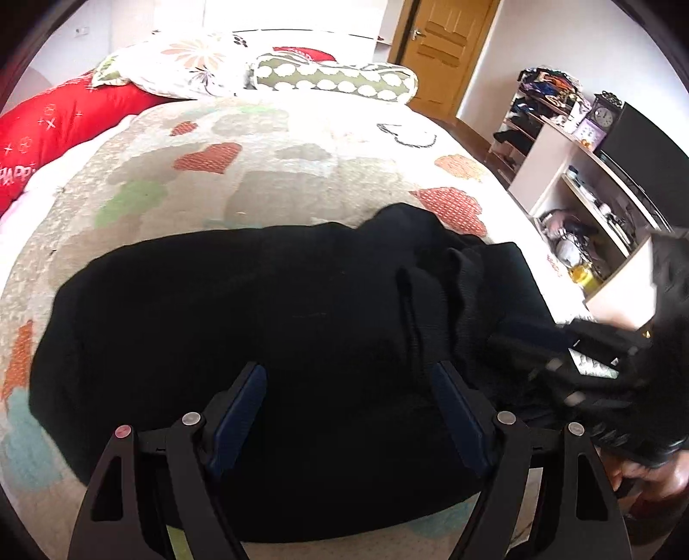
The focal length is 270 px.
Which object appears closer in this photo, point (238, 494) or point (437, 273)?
point (238, 494)

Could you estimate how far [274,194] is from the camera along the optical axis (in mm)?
240

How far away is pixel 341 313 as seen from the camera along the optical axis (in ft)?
0.526

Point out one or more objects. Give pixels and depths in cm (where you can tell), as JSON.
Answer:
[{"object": "green spotted bolster", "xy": [336, 78], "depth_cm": 44.7}, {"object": "red bolster", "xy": [52, 125]}, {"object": "floral pillow", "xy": [185, 69]}, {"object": "dark screen", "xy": [642, 147]}, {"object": "wooden door", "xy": [435, 43]}, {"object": "quilted bed", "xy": [280, 172], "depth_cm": 26.4}]

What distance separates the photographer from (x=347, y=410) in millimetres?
129

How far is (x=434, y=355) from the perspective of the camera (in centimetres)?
16.1

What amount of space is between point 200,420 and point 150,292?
0.120 meters

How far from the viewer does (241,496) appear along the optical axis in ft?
0.312

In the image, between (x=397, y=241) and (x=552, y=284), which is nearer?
(x=397, y=241)

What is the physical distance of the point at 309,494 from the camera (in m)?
0.101

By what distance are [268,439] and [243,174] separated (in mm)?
255

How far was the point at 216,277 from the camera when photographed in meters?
0.157

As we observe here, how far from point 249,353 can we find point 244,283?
46mm

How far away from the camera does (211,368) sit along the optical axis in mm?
125

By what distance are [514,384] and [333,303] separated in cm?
13.1

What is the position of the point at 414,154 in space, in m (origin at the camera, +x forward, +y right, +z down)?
(0.350, 0.093, -0.201)

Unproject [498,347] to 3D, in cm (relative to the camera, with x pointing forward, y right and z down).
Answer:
(15.1, 9.4, 3.5)

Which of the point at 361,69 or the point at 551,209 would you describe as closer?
the point at 361,69
